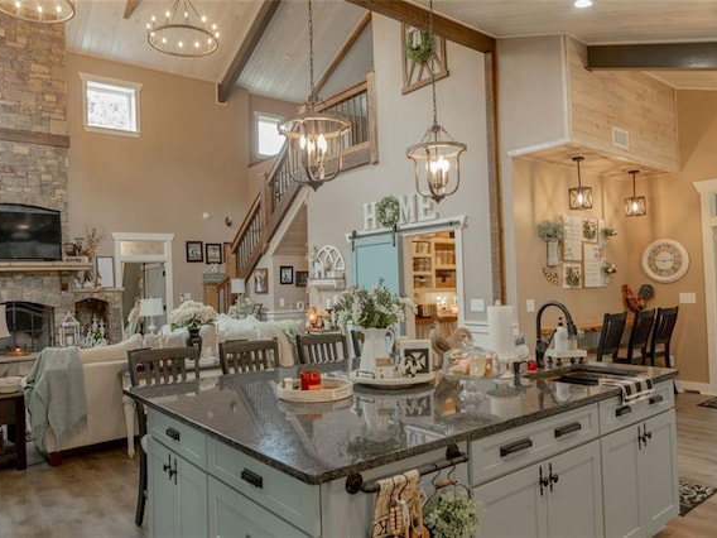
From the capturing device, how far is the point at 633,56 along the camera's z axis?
555cm

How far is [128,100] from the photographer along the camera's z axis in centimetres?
1061

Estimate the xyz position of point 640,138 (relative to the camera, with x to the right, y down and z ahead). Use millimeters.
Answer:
(3288, -1524, 6462)

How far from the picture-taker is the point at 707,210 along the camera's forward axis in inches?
275

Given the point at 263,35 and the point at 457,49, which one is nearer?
the point at 457,49

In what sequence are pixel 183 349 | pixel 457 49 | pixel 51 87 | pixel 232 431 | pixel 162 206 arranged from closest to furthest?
pixel 232 431, pixel 183 349, pixel 457 49, pixel 51 87, pixel 162 206

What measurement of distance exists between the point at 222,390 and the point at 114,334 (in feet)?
25.2

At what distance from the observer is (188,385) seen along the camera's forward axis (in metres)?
3.04

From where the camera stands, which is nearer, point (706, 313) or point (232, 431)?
point (232, 431)

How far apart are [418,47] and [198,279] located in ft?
21.6

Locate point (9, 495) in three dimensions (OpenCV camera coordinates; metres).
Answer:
(-2.64, 1.71, 4.06)

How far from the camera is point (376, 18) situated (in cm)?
778

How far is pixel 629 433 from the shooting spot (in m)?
2.88

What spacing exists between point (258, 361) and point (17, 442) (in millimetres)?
2572

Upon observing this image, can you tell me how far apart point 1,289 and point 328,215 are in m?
5.34

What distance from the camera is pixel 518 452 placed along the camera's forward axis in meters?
2.25

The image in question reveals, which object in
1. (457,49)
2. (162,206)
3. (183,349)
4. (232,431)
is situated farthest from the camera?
(162,206)

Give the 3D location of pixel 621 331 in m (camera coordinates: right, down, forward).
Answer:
(2.86, 0.68, 6.02)

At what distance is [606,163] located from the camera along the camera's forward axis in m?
6.39

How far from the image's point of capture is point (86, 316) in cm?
964

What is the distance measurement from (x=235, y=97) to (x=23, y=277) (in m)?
5.74

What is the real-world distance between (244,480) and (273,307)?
799cm

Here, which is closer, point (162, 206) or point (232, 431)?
point (232, 431)
